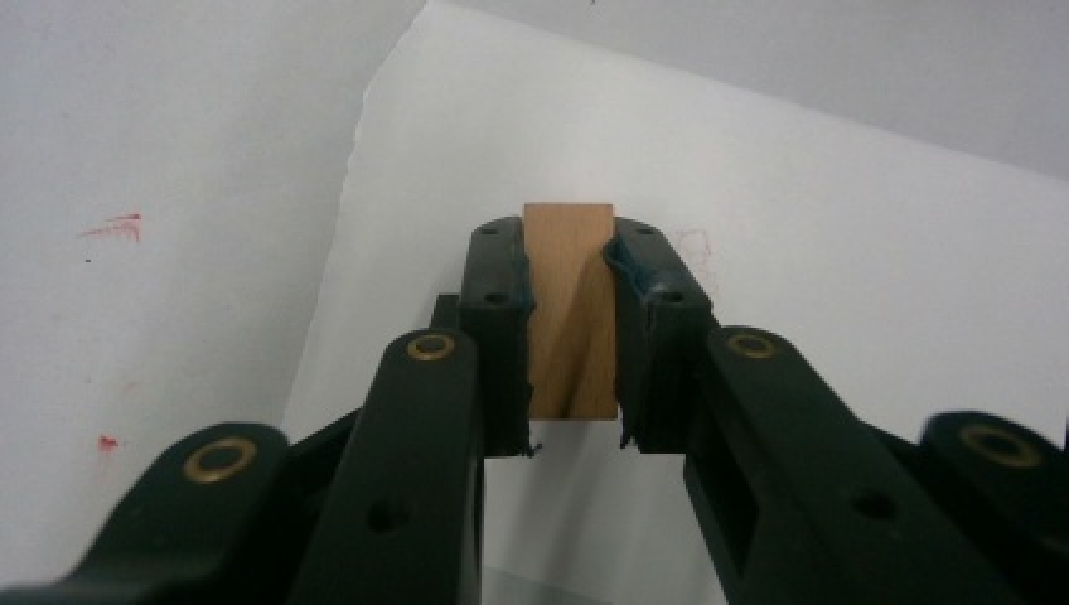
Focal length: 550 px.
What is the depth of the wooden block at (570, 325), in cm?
9.9
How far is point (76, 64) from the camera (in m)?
0.115
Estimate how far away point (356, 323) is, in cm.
11.0
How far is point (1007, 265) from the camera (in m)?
0.115
